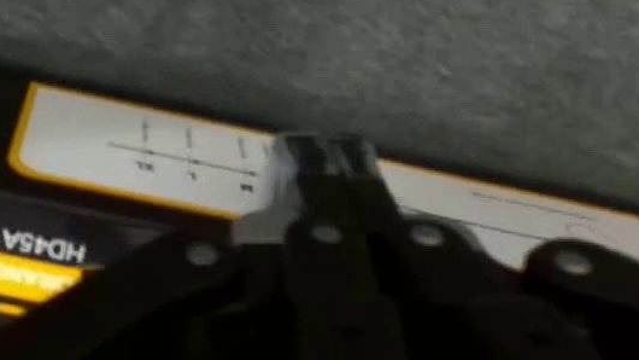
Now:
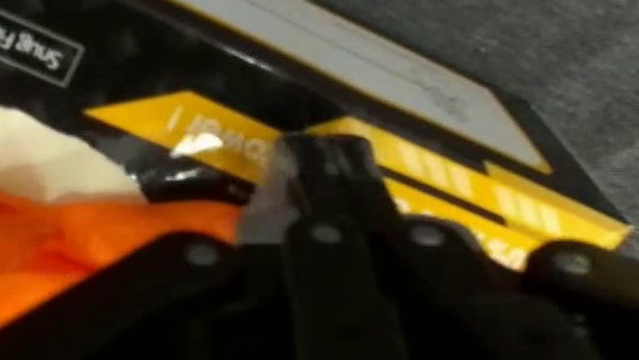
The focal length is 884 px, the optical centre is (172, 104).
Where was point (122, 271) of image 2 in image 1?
on the gripper
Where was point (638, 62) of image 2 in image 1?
out of view
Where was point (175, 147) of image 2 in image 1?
out of view
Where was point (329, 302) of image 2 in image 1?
on the gripper
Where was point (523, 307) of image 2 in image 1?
on the gripper
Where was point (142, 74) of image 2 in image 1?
out of view
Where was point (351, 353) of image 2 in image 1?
on the gripper
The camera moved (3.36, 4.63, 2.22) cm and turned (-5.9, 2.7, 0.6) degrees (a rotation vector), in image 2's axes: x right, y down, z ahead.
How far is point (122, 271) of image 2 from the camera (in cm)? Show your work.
In image 1: it moves with the camera, so can't triangulate
Estimated depth ≈ 11.5 cm
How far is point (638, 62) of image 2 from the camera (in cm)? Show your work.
In image 1: out of view, so can't triangulate
Estimated depth ≈ 24.0 cm
